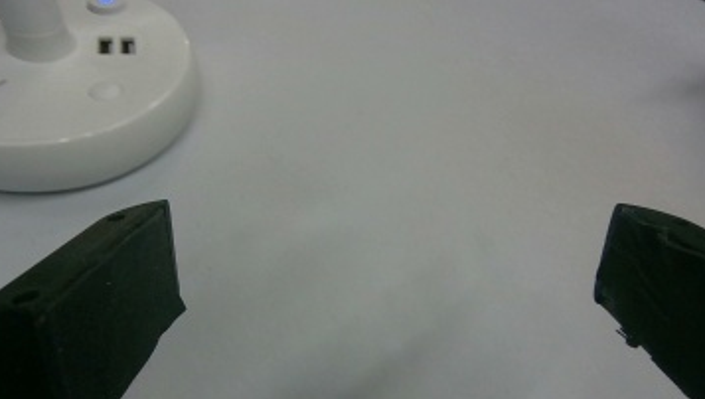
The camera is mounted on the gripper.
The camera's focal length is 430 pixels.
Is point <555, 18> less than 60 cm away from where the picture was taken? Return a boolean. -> true
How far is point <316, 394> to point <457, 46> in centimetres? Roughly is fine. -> 25 cm
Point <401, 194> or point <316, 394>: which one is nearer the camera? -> point <316, 394>
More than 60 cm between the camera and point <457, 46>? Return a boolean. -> false
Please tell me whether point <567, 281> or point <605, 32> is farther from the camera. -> point <605, 32>
